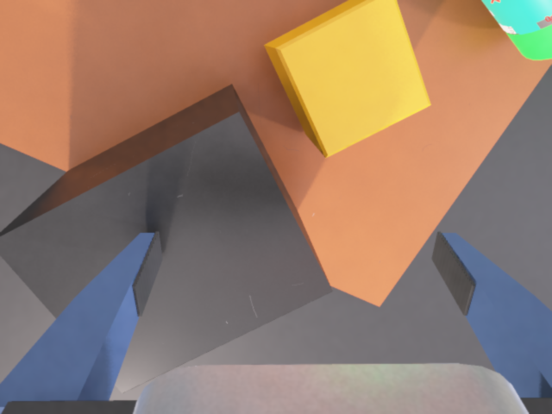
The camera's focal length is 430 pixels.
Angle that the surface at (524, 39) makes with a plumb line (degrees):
6
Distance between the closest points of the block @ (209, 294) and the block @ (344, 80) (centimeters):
2
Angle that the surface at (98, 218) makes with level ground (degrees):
0
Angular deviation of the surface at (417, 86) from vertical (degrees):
89
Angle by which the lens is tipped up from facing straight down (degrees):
23
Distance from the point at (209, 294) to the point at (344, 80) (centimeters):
9
